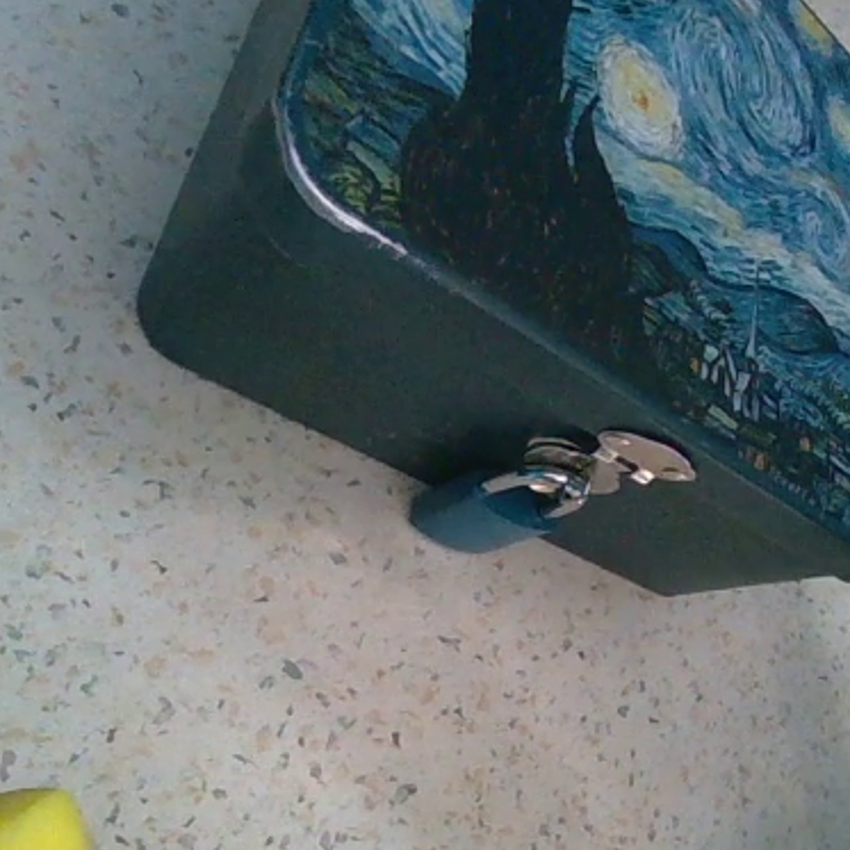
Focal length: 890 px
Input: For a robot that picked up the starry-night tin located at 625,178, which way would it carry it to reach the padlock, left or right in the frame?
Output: left
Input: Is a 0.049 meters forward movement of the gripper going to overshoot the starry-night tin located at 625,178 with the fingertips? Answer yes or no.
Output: no
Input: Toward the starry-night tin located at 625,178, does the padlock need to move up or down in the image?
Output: up
